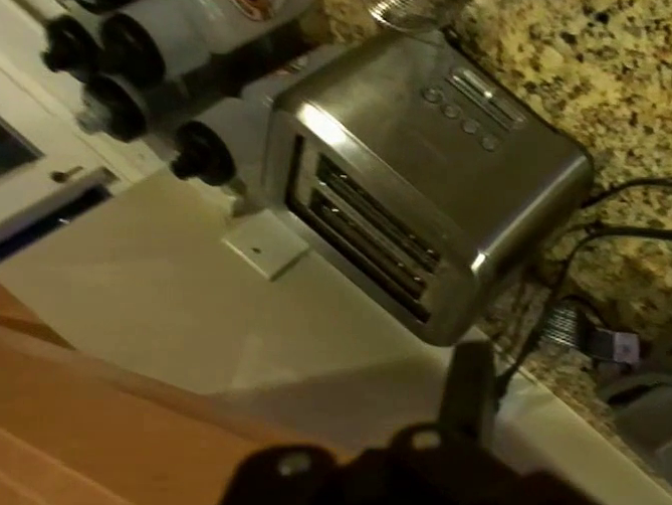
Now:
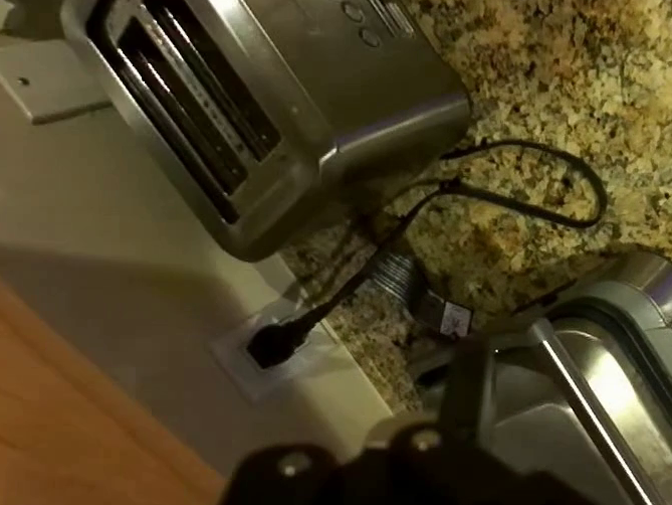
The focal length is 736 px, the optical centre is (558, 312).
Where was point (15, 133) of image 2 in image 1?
[260, 292]
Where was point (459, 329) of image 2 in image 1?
[630, 355]
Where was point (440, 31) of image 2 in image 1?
[548, 105]
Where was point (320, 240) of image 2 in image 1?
[500, 301]
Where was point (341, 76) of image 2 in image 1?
[473, 188]
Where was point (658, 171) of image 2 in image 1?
out of view
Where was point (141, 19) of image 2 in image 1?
[318, 188]
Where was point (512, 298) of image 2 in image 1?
out of view
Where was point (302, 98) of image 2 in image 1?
[448, 221]
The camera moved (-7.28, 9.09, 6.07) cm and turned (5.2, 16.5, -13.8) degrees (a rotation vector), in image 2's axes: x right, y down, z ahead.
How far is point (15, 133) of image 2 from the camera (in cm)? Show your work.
Same point in image 1: (260, 292)
Lens distortion: small
Without the rotation = (260, 292) rotated by (-5.2, -16.5, 13.8) degrees = (-16, 249)
Parallax in y = 249 - 133 = 116 px
Pixels from centre = 249 - 312 = -63 px
Depth = (focal length × move down - pixels from centre × move ahead) / parallax = (736 × 9.09 - (-63) × 6.07) / 116 = (6690.24 - (-382.41)) / 116 = 7072.65 / 116 = 61.0 cm
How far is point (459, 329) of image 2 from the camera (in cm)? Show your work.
Same point in image 1: (630, 355)
Lens distortion: small
Without the rotation = (630, 355) rotated by (-5.2, -16.5, 13.8) degrees = (397, 414)
Parallax in y = 414 - 329 = 85 px
Pixels from centre = 414 - 312 = 102 px
Depth = (focal length × move down - pixels from centre × move ahead) / parallax = (736 × 9.09 - 102 × 6.07) / 85 = (6690.24 - 619.14) / 85 = 6071.1 / 85 = 71.4 cm
